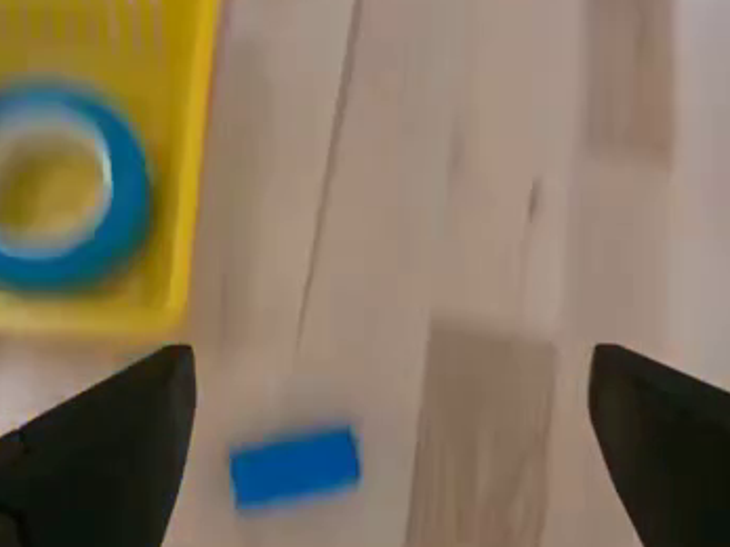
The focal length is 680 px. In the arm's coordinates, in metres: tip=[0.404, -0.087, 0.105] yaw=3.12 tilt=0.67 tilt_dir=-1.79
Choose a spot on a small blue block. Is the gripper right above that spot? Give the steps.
Small blue block: pixel (295, 466)
Going straight down, the gripper lands at: (313, 421)
Gap right in the picture: about -0.008 m
Gap up in the picture: about -0.013 m
Picture right, in the arm's axes = (cos(yaw), sin(yaw)) = (cos(3.12), sin(3.12)) = (-1.000, 0.022)
Picture up, in the arm's axes = (-sin(yaw), cos(yaw)) = (-0.022, -1.000)
Move = gap right * picture right + gap up * picture up = -0.008 * (-1.000, 0.022) + (-0.013) * (-0.022, -1.000) = (0.008, 0.013) m
Goal = tip + move = (0.404, -0.087) + (0.008, 0.013) = (0.412, -0.074) m
Distance to move = sqrt(0.008^2 + 0.013^2) = 0.015 m
Lined up (within 0.02 m)? 0.015 < 0.02, so yes
